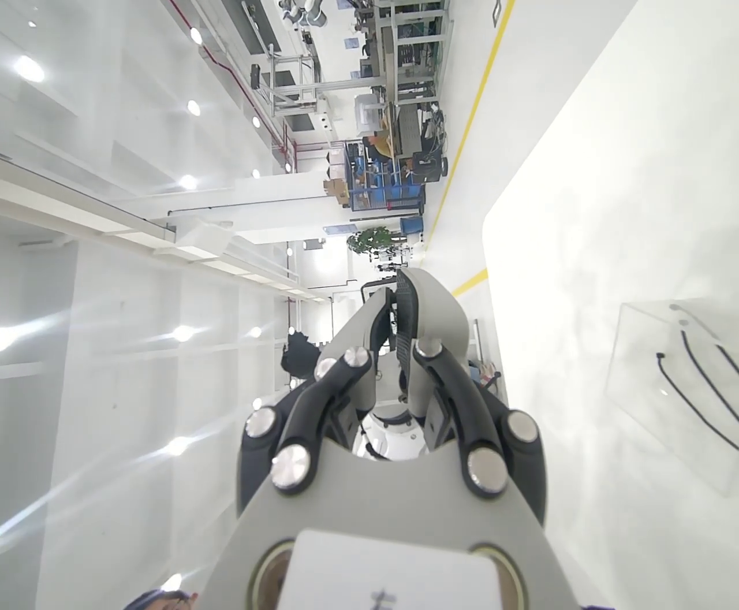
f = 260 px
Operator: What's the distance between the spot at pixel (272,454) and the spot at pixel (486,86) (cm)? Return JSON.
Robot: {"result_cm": 275}
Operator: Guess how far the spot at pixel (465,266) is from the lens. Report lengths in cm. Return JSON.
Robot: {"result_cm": 317}
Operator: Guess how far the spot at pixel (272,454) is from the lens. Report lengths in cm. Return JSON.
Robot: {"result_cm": 6}
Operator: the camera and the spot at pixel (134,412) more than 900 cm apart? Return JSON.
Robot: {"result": false}
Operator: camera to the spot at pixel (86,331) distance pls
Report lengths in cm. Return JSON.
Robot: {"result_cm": 349}
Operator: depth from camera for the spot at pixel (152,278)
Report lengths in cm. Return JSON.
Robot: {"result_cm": 443}
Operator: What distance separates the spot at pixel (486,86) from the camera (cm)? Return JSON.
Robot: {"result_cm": 210}
